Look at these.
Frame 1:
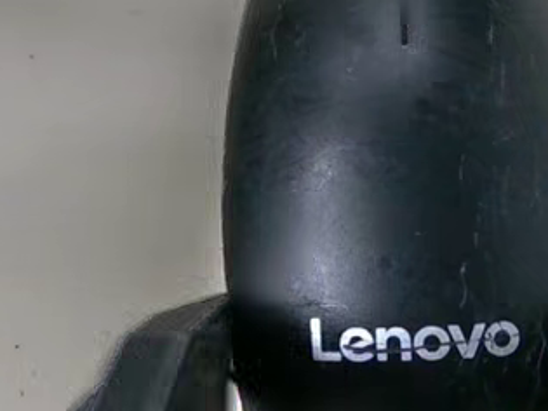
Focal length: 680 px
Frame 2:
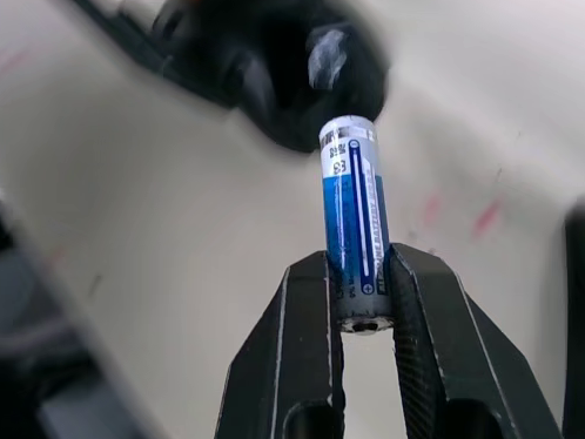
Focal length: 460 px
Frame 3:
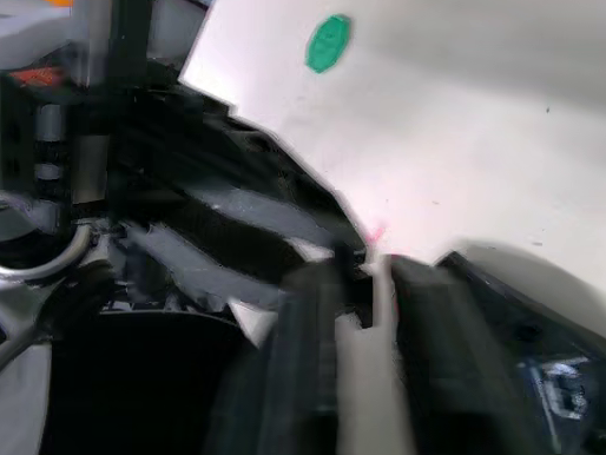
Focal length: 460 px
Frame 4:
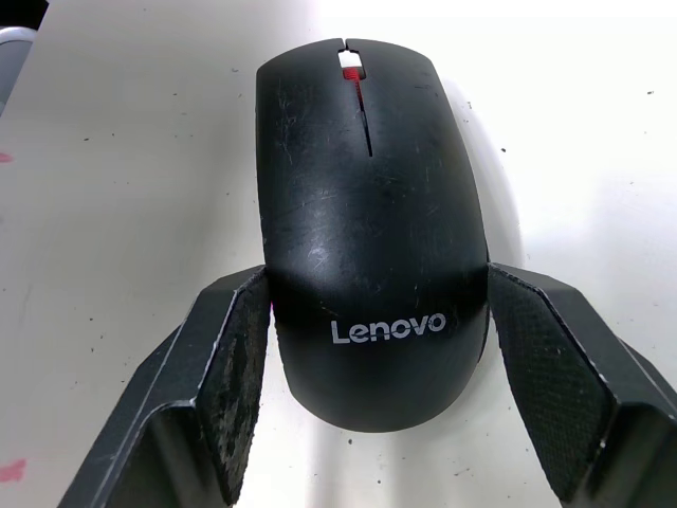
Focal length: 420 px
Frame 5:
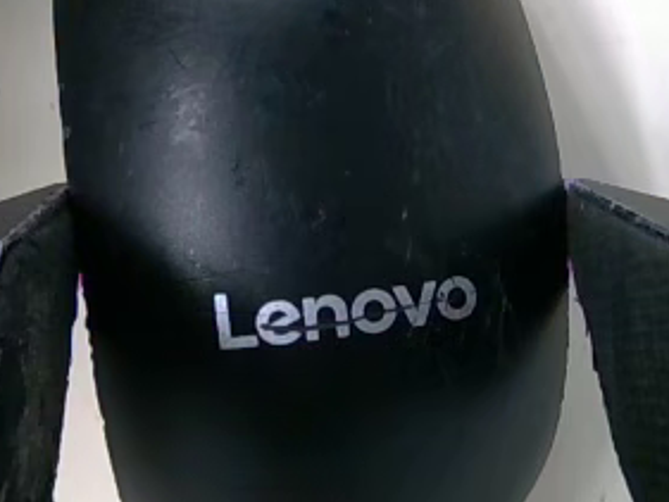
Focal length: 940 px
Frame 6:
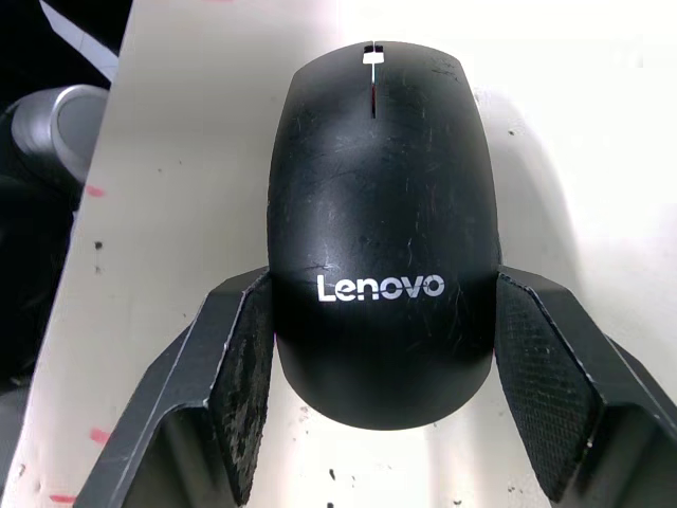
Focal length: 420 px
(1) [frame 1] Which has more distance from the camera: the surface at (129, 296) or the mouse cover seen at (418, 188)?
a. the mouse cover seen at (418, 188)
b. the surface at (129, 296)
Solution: b
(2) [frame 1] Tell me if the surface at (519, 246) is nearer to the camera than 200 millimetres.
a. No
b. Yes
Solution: b
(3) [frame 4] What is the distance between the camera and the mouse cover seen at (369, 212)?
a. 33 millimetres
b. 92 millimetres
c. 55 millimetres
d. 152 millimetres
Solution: b
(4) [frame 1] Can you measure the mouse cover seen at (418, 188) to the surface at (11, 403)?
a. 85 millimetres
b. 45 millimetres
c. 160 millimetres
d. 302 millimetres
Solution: a
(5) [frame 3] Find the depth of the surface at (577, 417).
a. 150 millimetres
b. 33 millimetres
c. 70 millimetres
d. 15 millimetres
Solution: a
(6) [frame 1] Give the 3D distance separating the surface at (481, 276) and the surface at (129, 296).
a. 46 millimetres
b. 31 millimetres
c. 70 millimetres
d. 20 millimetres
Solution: c
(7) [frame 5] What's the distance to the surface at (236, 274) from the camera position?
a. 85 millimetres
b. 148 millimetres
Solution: a
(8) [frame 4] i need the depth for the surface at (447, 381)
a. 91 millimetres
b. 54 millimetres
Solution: a
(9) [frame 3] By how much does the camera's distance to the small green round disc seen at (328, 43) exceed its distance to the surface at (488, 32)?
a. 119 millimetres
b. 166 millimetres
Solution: a
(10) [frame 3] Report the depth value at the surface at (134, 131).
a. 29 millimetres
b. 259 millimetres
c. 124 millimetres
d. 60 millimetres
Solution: c
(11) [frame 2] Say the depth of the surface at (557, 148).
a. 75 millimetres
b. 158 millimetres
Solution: b
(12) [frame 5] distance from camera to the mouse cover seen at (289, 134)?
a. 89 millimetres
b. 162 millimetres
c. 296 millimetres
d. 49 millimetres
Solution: a
